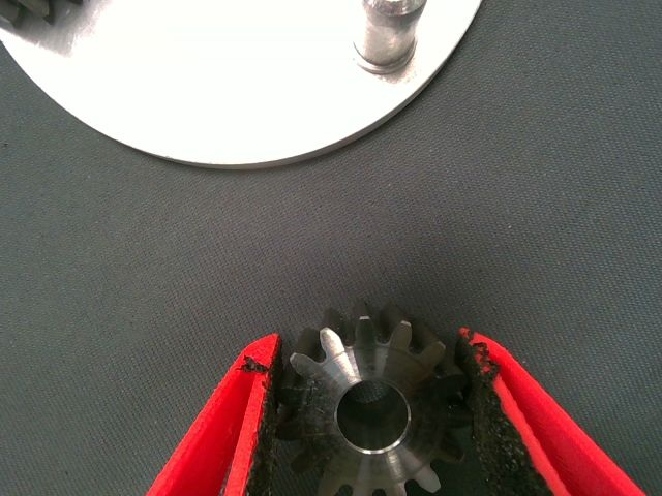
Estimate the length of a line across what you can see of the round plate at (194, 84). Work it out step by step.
True span ~ 10.2 cm
Edges: (37, 84), (425, 84)
Span in pixels = 425 - 37 = 388 px
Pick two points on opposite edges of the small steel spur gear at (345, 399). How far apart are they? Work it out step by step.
True span ~ 3.5 cm
Edges: (279, 399), (448, 399)
Span in pixels = 448 - 279 = 169 px
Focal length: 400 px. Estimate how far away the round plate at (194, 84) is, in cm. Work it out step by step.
Depth = focal length * true span / span in pixels = 400 * 10.2 / 388 = 10.5 cm
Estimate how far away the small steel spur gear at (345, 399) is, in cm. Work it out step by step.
Depth = focal length * true span / span in pixels = 400 * 3.5 / 169 = 8.3 cm
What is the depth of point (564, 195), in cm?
10.9
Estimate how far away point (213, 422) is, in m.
0.07
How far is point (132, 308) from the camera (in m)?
0.11
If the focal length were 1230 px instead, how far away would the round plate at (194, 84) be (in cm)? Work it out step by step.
Depth = focal length * true span / span in pixels = 1230 * 10.2 / 388 = 32.3 cm
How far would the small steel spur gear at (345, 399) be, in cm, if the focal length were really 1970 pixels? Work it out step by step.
Depth = focal length * true span / span in pixels = 1970 * 3.5 / 169 = 40.8 cm
